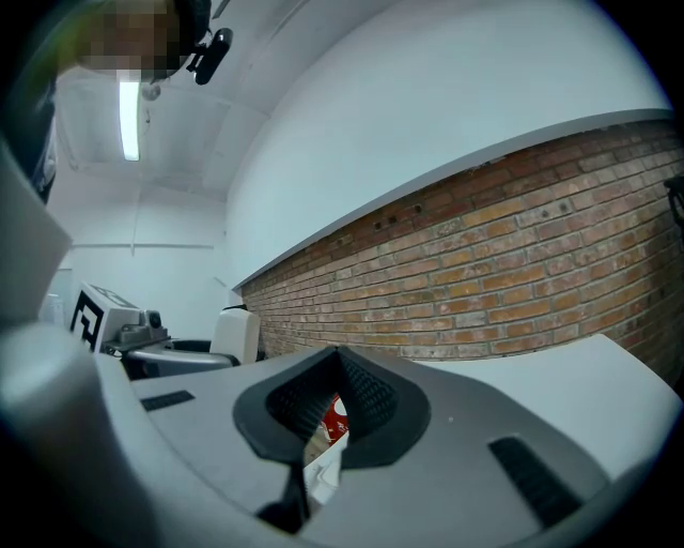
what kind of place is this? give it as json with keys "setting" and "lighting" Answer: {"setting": "indoor room", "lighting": "ceiling tube light"}
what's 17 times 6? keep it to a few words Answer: it's 102
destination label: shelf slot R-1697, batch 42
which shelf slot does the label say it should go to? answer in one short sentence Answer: it should go to shelf slot R-1697.
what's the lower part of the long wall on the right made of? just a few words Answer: brick, by the look of it
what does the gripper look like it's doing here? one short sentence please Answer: it seems to be closing in on or holding a small red and white item between its black fingers.
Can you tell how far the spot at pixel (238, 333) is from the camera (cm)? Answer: 12.3 centimetres
